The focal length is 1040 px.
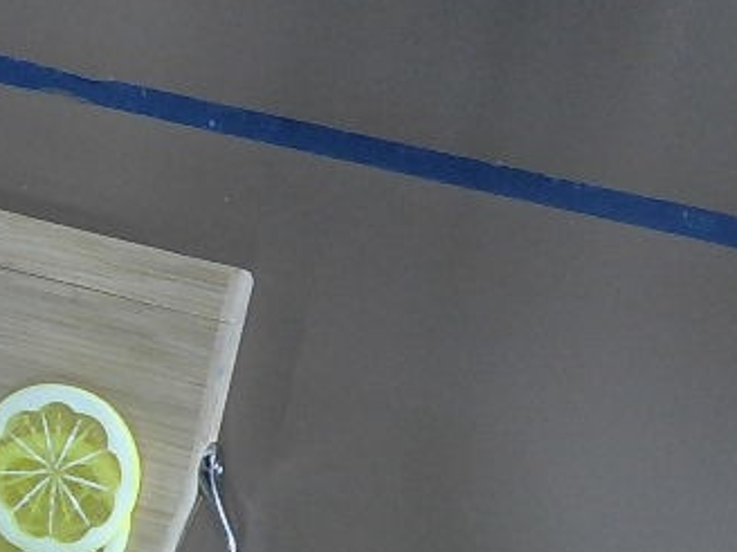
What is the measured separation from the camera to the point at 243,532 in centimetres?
36.1

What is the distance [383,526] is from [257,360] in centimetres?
7.2

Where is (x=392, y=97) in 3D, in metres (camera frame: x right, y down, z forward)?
(0.008, -0.060, 0.356)

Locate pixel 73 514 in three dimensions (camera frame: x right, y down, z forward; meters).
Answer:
(-0.100, 0.081, 0.344)

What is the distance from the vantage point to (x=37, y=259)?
0.354m

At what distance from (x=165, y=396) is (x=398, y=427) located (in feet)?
0.263

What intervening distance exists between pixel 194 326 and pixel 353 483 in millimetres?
77

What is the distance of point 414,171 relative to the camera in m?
0.355

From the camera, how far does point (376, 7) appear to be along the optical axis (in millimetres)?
357

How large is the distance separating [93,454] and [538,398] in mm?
150

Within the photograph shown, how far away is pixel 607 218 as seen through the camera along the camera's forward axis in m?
0.347

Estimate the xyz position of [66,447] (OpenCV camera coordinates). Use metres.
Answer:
(-0.102, 0.058, 0.344)

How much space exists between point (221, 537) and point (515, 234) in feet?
0.481

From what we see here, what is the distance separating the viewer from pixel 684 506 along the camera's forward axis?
0.343 m

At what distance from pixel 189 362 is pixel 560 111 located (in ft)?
0.489

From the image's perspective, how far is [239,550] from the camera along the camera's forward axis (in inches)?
14.20

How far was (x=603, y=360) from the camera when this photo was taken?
34.7 centimetres

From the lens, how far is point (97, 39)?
36.9cm
